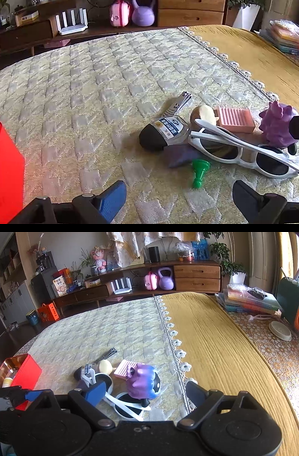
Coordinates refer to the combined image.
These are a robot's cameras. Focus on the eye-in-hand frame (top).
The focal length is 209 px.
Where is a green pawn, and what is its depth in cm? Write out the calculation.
Location: (199, 171)
Edges: (201, 159), (201, 187)
Apparent span = 187 - 159 = 28 px
Physical span ≈ 2.6 cm
Depth = focal length · physical span / apparent span = 209 · 2.6 / 28 = 19.4 cm
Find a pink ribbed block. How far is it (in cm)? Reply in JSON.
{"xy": [235, 119], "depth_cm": 24.7}
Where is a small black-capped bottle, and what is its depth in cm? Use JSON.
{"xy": [163, 134], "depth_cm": 21.2}
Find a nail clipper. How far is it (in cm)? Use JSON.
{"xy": [179, 104], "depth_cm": 26.1}
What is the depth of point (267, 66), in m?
0.379
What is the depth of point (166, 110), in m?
0.262
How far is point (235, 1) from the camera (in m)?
1.292
